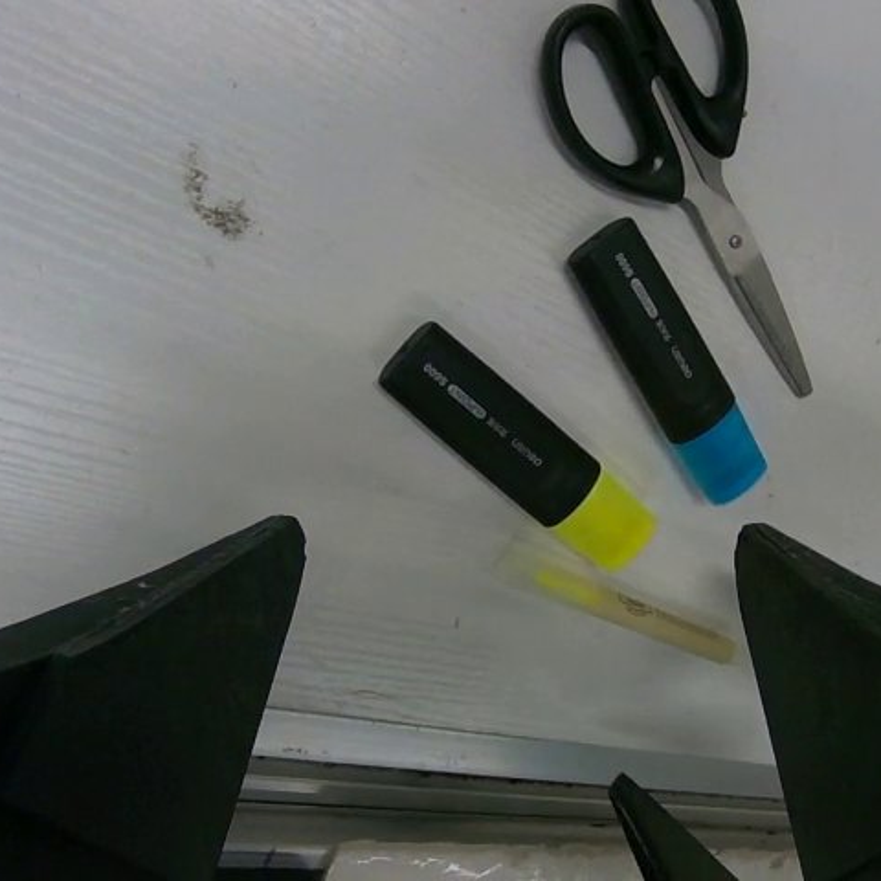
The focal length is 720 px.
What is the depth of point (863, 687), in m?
0.090
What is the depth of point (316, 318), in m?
0.195
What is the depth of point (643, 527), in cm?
24.5
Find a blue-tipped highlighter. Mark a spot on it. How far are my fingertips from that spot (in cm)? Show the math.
Where the fingertips would meet: pixel (514, 533), depth ~ 14.9 cm
Blue-tipped highlighter: pixel (661, 347), depth ~ 22.5 cm
Forward = object depth - fingertip depth = 22.5 - 14.9 = 7.6 cm
Right of the fingertips ~ 4.3 cm
Down from the fingertips ~ -5.0 cm
Distance = sqrt(forward**2 + right**2 + down**2) = sqrt(7.6**2 + 4.3**2 + (-5.0)**2) = 10.1 cm
